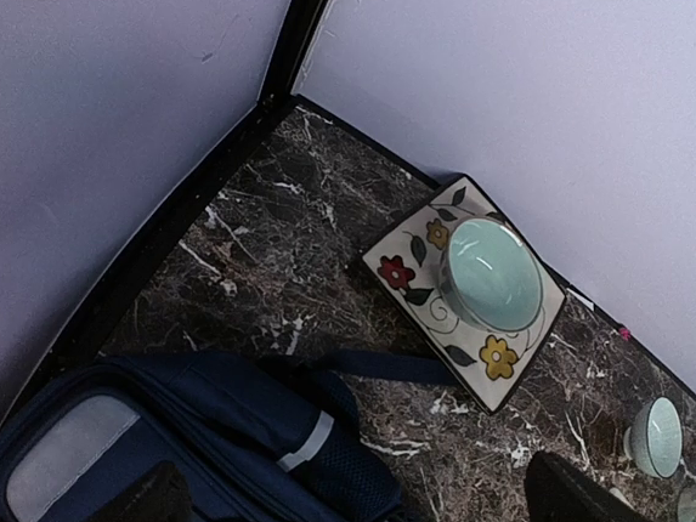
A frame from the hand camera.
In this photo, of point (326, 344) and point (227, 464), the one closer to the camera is point (227, 464).
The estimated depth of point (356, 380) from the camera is 35.6 cm.
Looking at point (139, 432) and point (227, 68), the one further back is point (227, 68).
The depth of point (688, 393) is 55.9 cm.
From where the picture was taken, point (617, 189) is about 41.4 cm away.
